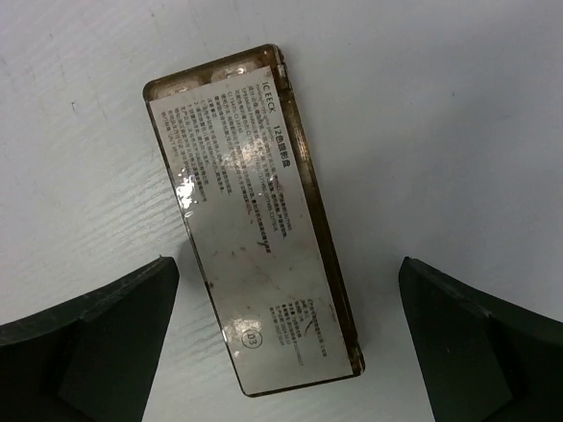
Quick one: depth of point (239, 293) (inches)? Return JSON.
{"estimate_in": 5.7}
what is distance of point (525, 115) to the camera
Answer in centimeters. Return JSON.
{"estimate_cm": 13.4}
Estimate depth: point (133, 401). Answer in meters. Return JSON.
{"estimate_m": 0.107}
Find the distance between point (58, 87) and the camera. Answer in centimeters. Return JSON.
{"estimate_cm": 14.5}
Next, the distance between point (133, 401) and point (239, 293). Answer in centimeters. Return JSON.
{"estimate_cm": 5.2}
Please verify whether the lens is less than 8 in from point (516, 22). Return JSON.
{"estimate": true}
